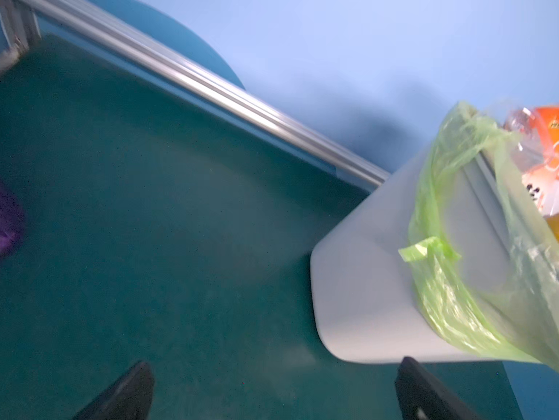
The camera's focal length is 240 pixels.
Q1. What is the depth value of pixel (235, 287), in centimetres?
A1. It's roughly 35.7 cm from the lens.

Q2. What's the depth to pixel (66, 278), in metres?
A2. Maybe 0.268 m.

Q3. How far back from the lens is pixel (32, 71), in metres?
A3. Close to 0.367 m.

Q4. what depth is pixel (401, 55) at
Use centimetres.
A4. It's about 41.9 cm away.

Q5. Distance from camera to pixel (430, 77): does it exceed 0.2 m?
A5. Yes.

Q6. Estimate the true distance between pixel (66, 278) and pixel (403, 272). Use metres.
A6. Roughly 0.372 m.

